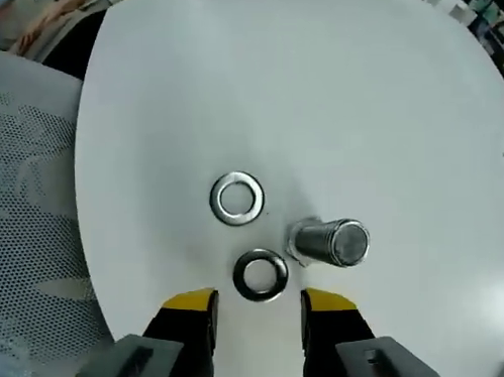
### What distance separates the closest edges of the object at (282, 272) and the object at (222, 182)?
0.017 metres

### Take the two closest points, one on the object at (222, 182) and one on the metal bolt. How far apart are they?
0.023 metres

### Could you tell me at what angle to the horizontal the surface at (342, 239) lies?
11°

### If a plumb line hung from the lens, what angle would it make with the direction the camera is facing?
12°

